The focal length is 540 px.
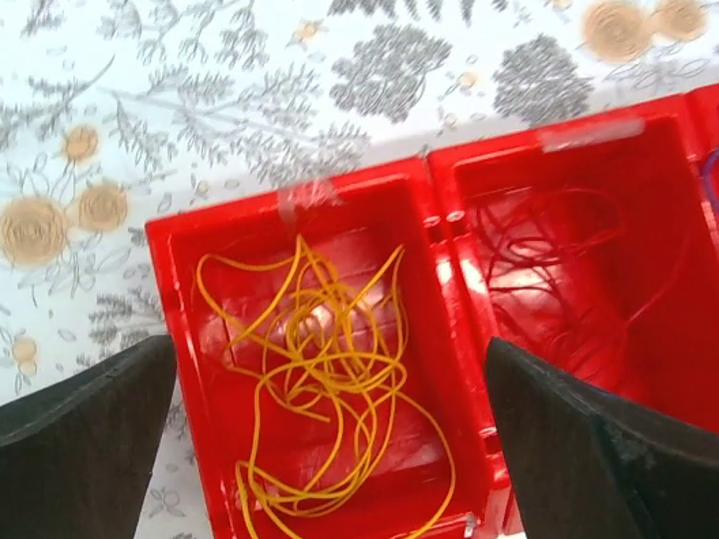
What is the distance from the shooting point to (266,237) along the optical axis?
24.3 centimetres

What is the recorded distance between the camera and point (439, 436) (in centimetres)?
28.2

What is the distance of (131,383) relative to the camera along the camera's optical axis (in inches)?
4.56

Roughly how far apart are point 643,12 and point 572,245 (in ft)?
0.50

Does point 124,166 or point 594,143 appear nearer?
point 594,143

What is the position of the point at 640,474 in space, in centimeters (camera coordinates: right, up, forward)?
(4.0, -2.9, 7.6)

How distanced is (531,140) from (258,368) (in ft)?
0.57

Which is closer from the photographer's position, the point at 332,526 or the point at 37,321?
the point at 332,526

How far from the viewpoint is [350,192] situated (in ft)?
0.73

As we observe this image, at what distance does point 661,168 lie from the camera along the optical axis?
0.25 m

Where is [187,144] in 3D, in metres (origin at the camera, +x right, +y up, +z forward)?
(-0.097, 0.070, 0.299)

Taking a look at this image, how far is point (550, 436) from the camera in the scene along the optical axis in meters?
0.11

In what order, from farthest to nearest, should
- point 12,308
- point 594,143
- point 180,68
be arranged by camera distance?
point 180,68 > point 12,308 > point 594,143

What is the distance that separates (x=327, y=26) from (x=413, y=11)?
52 mm

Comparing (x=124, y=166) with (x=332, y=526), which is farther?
(x=124, y=166)

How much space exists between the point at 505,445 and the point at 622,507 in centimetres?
5.3

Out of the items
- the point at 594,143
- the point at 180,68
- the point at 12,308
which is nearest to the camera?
the point at 594,143

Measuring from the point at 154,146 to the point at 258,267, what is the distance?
0.09 m

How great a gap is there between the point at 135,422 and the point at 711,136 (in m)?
0.25

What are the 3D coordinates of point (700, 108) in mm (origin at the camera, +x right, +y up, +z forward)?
(147, 70, 238)

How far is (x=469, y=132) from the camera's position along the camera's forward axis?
1.026 feet

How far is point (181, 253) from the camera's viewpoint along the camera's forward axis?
0.22 m

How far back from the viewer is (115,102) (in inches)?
11.79
